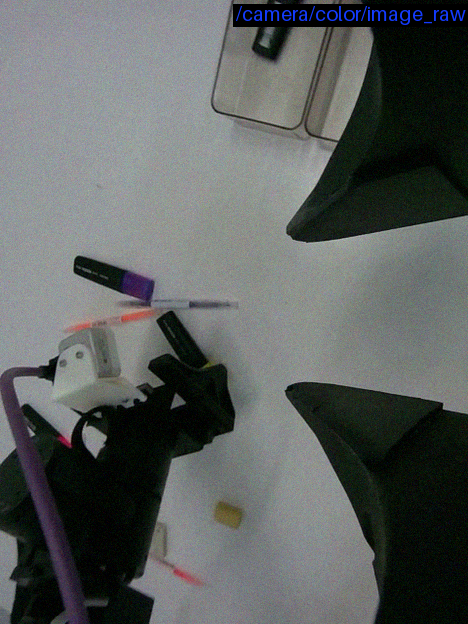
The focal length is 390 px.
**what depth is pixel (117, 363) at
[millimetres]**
309 millimeters

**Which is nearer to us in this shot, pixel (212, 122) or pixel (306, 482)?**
pixel (212, 122)

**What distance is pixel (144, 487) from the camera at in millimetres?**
288 millimeters

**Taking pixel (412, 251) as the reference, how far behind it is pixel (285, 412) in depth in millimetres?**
82 millimeters

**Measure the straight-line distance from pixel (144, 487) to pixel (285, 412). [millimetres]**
182 millimeters

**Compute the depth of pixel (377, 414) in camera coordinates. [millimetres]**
103 millimeters

